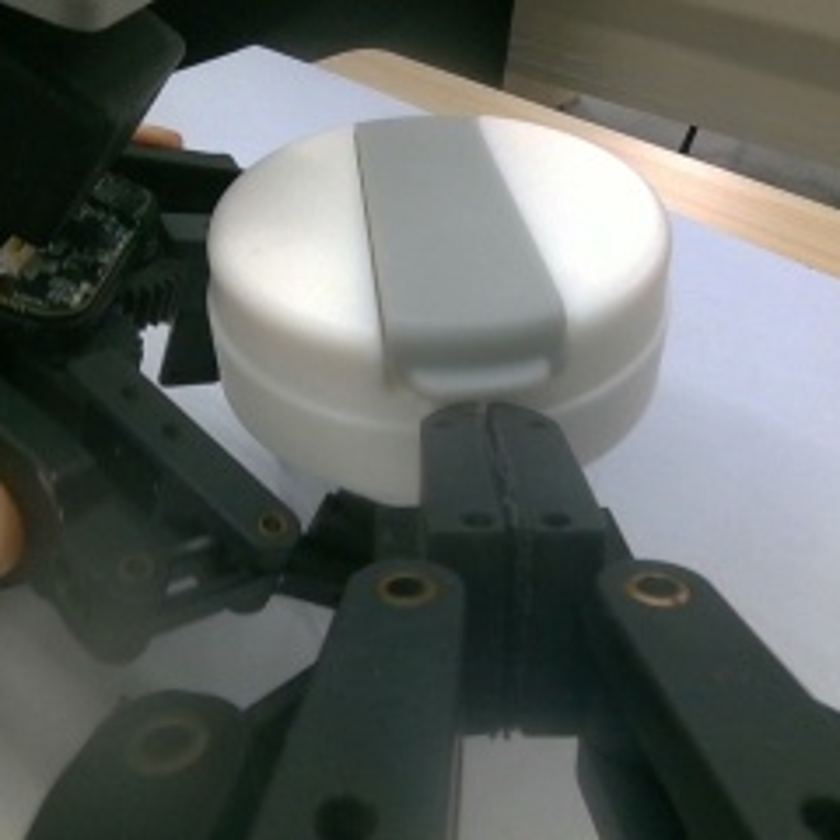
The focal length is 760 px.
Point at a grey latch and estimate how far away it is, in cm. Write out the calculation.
Position in the image: (456, 246)
Opposite edges: (371, 266), (534, 245)
Apparent span = √((534 - 371)² + (266 - 245)²) = 164 px
Physical span ≈ 2.2 cm
Depth = focal length × physical span / apparent span = 760 × 2.2 / 164 = 10.2 cm
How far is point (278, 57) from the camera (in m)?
0.51
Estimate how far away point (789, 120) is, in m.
1.31
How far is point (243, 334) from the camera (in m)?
0.12
